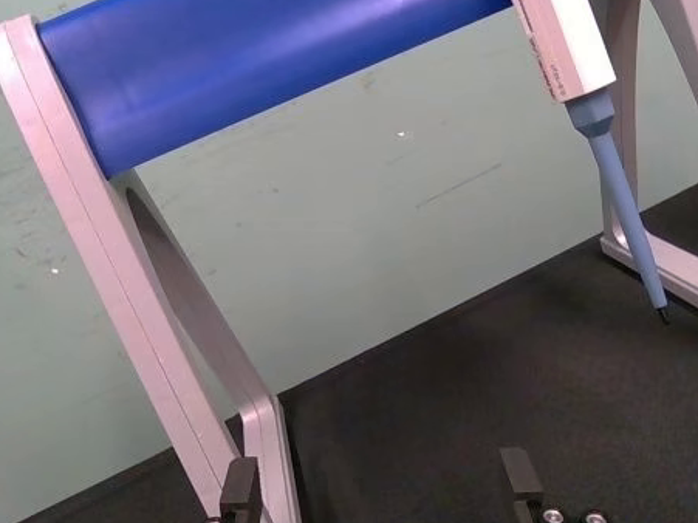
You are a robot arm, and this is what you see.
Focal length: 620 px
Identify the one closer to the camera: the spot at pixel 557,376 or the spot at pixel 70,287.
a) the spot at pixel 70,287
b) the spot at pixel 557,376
b
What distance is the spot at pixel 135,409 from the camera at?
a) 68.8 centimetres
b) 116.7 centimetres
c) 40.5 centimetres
a
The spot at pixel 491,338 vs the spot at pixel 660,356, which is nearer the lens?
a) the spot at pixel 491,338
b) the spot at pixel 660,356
b
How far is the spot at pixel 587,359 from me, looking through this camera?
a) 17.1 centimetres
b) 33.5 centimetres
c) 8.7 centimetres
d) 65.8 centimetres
b
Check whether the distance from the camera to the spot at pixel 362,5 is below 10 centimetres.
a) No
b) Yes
a
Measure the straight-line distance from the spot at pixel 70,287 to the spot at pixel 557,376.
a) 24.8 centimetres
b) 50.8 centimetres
b
